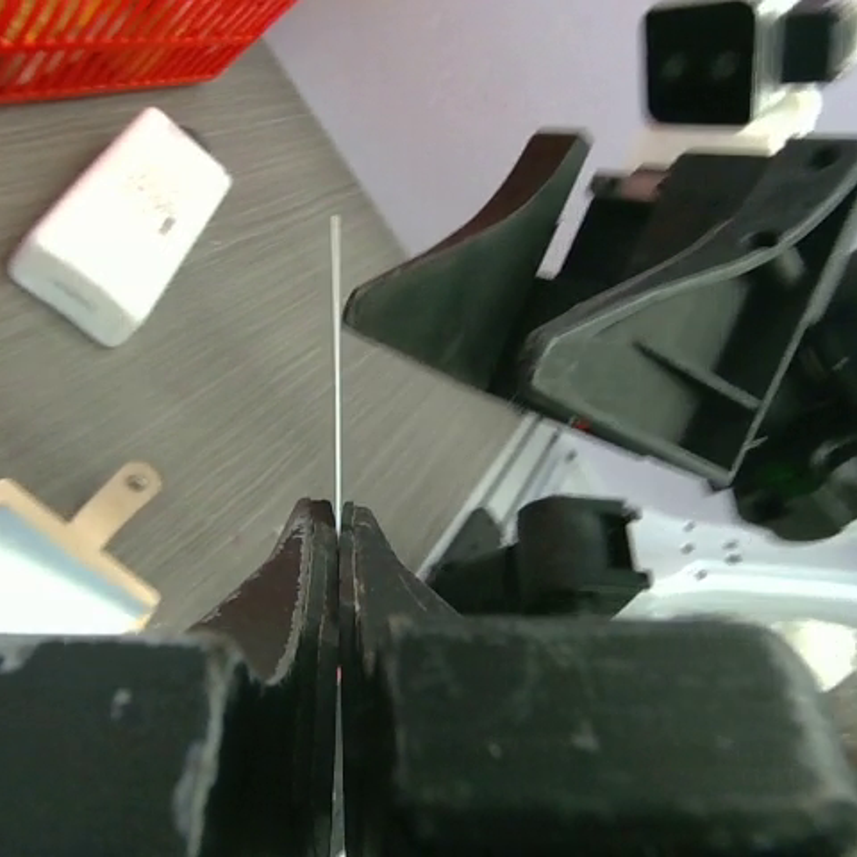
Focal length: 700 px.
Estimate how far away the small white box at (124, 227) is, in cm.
38.5
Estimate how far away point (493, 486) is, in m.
0.66
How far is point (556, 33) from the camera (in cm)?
60.5
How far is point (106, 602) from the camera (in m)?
0.35
